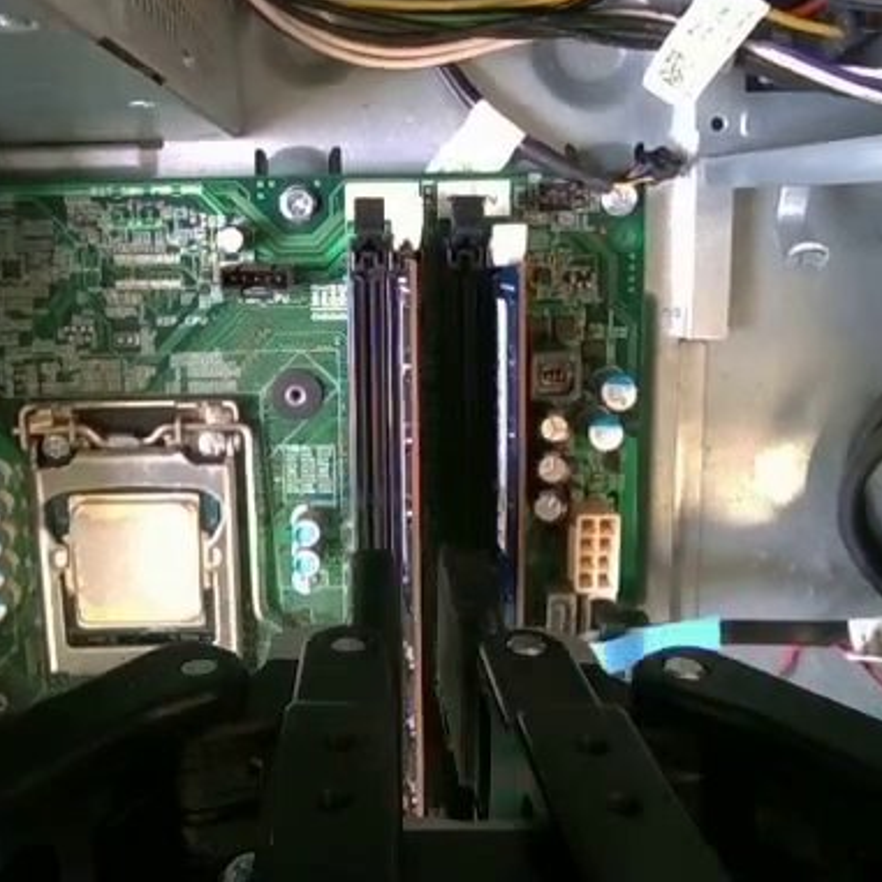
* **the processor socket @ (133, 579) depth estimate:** 0.212 m.
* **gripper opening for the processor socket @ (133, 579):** 0.031 m.
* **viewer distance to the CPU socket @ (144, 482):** 0.210 m.
